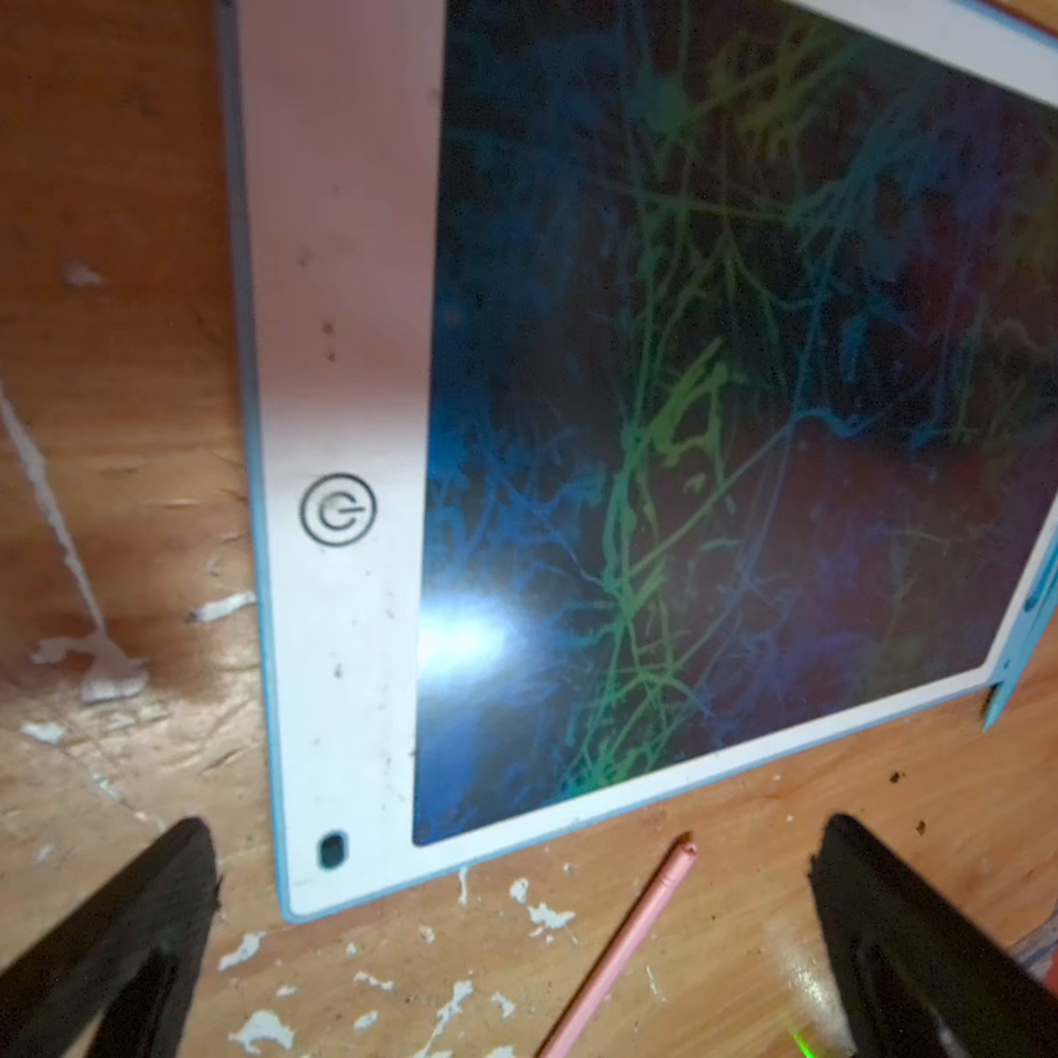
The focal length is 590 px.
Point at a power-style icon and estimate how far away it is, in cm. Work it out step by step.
Position in the image: (339, 513)
Endpoints: (300, 510), (376, 510)
Size in the image = 376 - 300 = 76 px
Actual size ≈ 1.3 cm
Distance from the camera = focal length · actual size / size in the image = 590 · 1.3 / 76 = 10.1 cm
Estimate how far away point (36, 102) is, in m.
0.072
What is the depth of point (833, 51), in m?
0.114
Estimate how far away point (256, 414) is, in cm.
9.4
